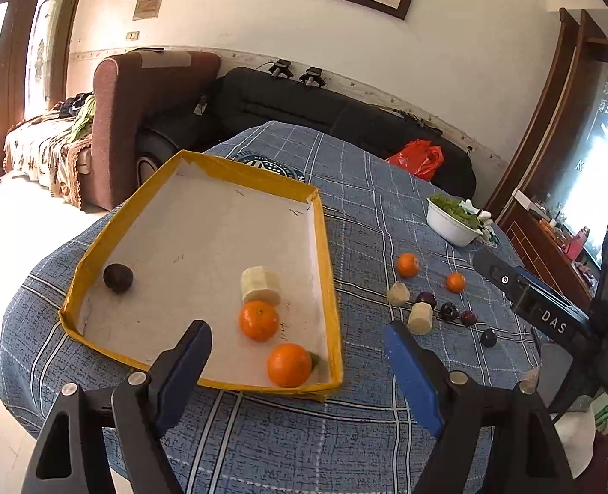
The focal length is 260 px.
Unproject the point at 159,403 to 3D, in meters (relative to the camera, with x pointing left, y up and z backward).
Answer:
(0.042, -0.045, -0.058)

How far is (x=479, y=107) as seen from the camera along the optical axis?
1.413 metres

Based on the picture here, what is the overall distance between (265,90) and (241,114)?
22.0cm

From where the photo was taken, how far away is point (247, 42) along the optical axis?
1432 millimetres

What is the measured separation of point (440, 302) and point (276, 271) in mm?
250

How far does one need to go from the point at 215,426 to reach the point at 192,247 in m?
0.191

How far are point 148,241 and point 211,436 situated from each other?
209mm

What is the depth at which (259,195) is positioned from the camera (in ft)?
1.326

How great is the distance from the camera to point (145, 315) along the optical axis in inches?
7.67

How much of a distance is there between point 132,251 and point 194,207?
0.370ft

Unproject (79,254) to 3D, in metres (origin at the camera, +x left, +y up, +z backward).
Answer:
(0.235, -0.006, -0.203)

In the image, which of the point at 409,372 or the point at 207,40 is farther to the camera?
the point at 207,40

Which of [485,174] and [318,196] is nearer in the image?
[318,196]

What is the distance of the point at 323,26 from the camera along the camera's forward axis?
51.56 inches

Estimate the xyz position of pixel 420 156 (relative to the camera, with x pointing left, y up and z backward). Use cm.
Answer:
(-56.7, 44.3, -113.9)

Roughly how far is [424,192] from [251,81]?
4.345 feet

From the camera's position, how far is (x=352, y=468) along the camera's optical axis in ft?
0.483

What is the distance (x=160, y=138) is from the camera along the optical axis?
1102mm

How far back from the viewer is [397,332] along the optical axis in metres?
0.099

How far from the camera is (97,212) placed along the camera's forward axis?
122.5cm

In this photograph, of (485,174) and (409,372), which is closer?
(409,372)

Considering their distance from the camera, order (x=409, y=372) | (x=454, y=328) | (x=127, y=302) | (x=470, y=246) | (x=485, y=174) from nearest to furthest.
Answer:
(x=409, y=372) → (x=127, y=302) → (x=454, y=328) → (x=470, y=246) → (x=485, y=174)

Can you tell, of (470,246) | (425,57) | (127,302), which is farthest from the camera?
(425,57)
